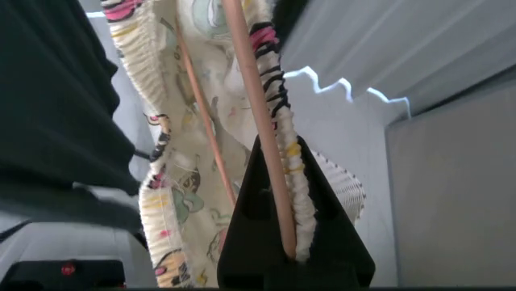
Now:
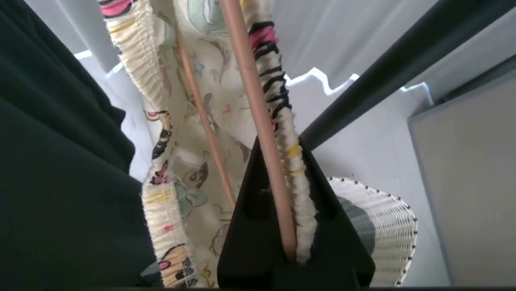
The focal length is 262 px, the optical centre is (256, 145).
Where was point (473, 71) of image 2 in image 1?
[447, 91]
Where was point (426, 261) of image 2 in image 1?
[379, 255]
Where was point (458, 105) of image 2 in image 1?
[429, 118]
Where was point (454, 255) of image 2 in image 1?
[405, 253]
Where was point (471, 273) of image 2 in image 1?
[416, 269]
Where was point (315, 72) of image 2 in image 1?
[308, 70]
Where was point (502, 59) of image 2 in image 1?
[471, 83]
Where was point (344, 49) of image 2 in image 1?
[335, 51]
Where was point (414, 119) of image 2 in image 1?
[391, 127]
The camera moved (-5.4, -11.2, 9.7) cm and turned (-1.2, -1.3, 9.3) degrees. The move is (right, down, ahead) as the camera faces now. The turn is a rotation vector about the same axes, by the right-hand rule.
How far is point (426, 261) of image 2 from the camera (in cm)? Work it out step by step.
In image 1: (379, 255)
Lens distortion: small
With the camera's turn undone = (379, 255) rotated by (1.2, 1.3, -9.3) degrees = (401, 228)
Disparity in y = 228 − 261 = -33 px
Pixels from centre = 228 − 145 = 83 px
Depth = (focal length × move down − pixels from centre × move ahead) ÷ disparity = (262 × (-11.2) − 83 × 9.7) ÷ (-33) = (-2934.4 − 805.1) ÷ (-33) = -3739.5 ÷ (-33) = 113.3 cm
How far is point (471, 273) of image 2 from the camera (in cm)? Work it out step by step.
In image 1: (416, 269)
Lens distortion: small
With the camera's turn undone = (416, 269) rotated by (1.2, 1.3, -9.3) degrees = (441, 236)
Disparity in y = 236 − 273 = -37 px
Pixels from centre = 236 − 145 = 91 px
Depth = (focal length × move down − pixels from centre × move ahead) ÷ disparity = (262 × (-11.2) − 91 × 9.7) ÷ (-37) = (-2934.4 − 882.7) ÷ (-37) = -3817.1 ÷ (-37) = 103.2 cm
